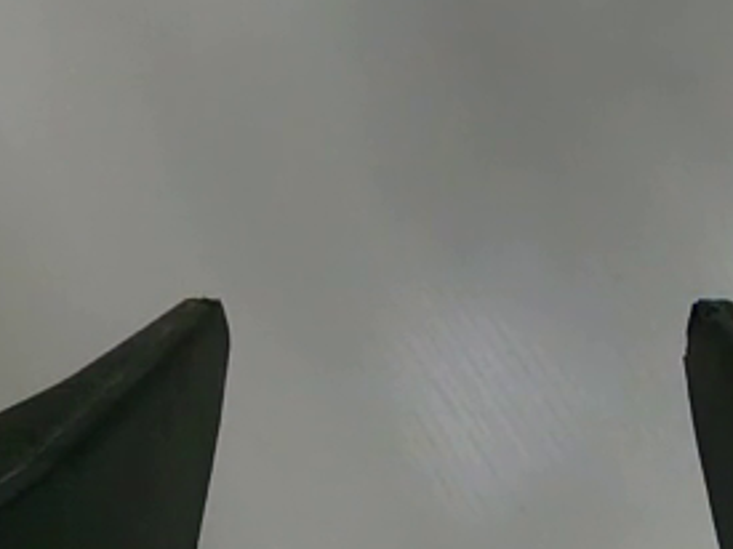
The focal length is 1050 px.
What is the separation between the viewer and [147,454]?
0.389ft

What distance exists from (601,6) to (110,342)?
21.9 centimetres

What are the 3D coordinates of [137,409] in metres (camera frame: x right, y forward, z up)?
(-0.024, 0.115, -0.014)

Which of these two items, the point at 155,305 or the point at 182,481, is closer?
the point at 182,481

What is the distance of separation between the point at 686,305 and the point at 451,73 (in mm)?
104

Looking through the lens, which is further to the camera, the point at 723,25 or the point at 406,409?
the point at 406,409

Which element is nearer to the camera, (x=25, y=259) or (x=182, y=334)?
(x=182, y=334)

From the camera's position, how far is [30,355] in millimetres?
420

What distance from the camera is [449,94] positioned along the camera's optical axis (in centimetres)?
33.5

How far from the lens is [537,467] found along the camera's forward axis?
353mm

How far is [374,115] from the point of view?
1.135ft

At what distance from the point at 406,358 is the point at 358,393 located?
0.075 feet

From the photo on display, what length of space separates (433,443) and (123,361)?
251mm

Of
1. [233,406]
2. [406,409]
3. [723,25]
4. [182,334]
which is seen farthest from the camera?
[233,406]

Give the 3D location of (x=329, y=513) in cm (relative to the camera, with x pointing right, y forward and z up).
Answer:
(-1.2, 38.6, -8.4)

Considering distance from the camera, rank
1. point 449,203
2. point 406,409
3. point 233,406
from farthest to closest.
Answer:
point 233,406 > point 406,409 > point 449,203

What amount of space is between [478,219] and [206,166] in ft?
0.33

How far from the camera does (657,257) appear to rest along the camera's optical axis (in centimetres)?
32.2

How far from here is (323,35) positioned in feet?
1.14

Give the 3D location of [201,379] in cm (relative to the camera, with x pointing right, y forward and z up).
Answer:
(-2.1, 14.2, -1.3)

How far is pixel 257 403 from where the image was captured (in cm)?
38.7

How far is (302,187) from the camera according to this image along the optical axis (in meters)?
0.36

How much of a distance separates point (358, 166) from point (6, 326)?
161 mm
